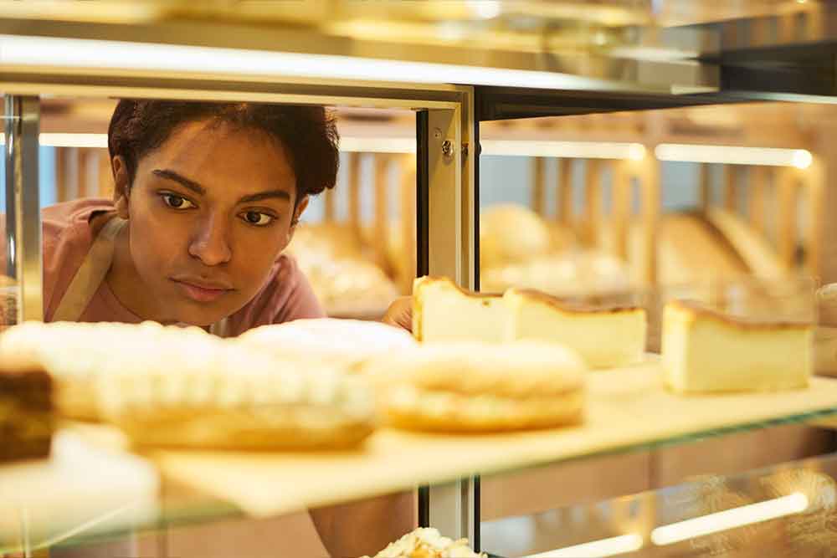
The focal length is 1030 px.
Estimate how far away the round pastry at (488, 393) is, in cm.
75.0
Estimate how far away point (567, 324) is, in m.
0.98
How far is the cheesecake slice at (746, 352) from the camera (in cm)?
92.1
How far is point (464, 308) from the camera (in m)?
1.01
